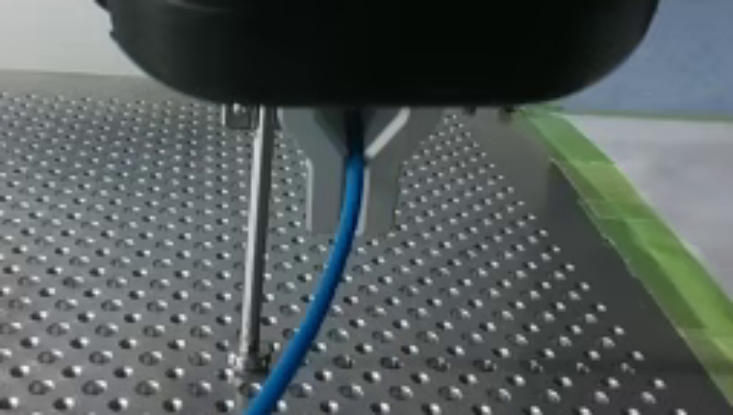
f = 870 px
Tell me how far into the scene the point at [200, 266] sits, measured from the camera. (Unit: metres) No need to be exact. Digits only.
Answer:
0.43
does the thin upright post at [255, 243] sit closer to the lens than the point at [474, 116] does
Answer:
Yep
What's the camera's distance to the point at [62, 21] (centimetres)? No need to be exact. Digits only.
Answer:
108
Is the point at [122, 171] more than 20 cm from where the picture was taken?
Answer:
Yep
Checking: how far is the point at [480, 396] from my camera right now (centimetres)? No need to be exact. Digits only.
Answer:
36
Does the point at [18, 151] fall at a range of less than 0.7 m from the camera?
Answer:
Yep
